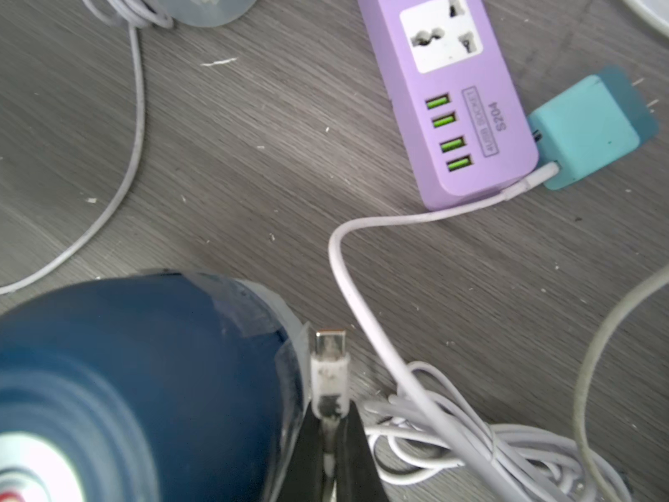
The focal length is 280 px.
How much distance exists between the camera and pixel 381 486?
0.203 ft

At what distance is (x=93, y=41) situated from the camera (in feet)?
0.64

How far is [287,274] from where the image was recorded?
16.8 cm

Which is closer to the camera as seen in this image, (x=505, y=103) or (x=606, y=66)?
(x=505, y=103)

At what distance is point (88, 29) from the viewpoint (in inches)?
7.72

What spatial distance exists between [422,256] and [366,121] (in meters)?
0.08

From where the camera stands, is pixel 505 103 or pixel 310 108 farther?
pixel 310 108

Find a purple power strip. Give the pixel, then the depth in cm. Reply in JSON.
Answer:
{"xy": [458, 109], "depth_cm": 13.6}

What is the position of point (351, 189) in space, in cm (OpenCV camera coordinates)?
(1.0, -3.5, 17.0)

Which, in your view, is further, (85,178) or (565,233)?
(85,178)

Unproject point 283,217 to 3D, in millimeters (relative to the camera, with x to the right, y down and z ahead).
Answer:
(-31, -19, 172)

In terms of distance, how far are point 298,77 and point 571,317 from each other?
0.679 ft

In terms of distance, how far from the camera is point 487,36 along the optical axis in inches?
5.43

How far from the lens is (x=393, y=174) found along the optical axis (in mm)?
168

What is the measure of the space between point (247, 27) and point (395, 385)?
22.8 cm

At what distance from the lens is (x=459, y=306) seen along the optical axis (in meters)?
0.16

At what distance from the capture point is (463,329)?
0.16 meters

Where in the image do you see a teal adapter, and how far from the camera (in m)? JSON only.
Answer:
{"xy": [588, 130], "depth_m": 0.134}

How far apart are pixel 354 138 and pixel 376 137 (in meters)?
0.01
